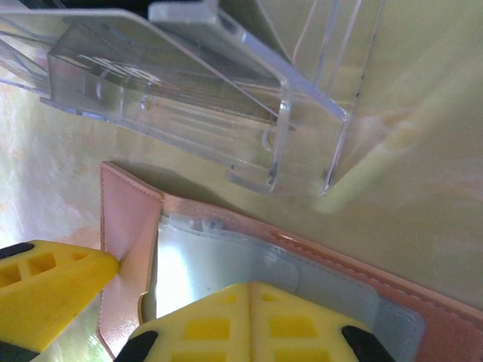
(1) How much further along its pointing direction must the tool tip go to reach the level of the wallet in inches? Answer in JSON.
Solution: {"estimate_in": 1.8}
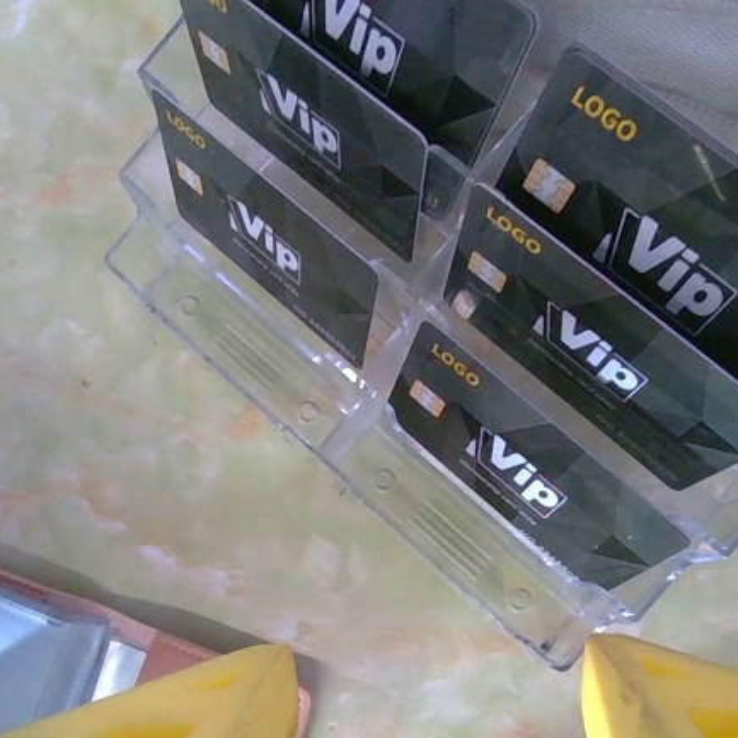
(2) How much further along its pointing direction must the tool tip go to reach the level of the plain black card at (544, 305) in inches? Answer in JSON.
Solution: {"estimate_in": 3.4}
